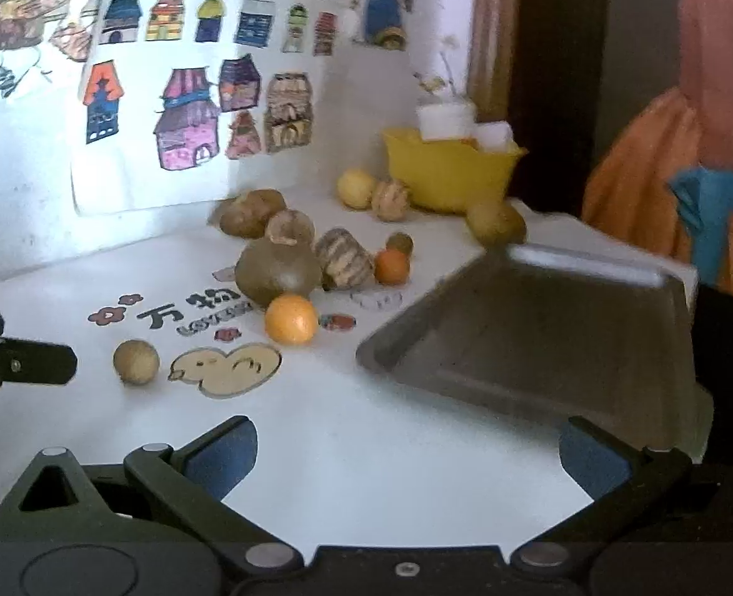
[request] Is it the case that pixel <485, 415> is closer to the camera than the grey metal tray seen at <534, 339>?
[A] Yes
[B] No
[reply] A
[request] Is pixel <114, 3> nearer the camera than pixel <175, 236> is?
[A] No
[B] Yes
[reply] B
[request] Relative to the camera, is pixel <439, 388> farther off than pixel <455, 260>?
[A] Yes
[B] No
[reply] B
[request] What distance separates pixel <455, 260> from the grey metal tray seen at <534, 339>?
[A] 0.170 meters
[B] 0.367 meters
[reply] A
[request] Could you work out the distance between pixel <175, 236> and pixel <439, 388>?
[A] 0.367 meters
[B] 0.804 meters
[C] 0.167 meters
[reply] A
[request] Tell me how far into the scene pixel <658, 31> sits, measured from the camera.
[A] 0.311 meters
[B] 2.594 meters
[C] 1.279 meters
[D] 0.631 meters
[reply] D
[request] Depth reading at pixel <344, 43>?
[A] 1.079 meters
[B] 0.580 meters
[reply] B
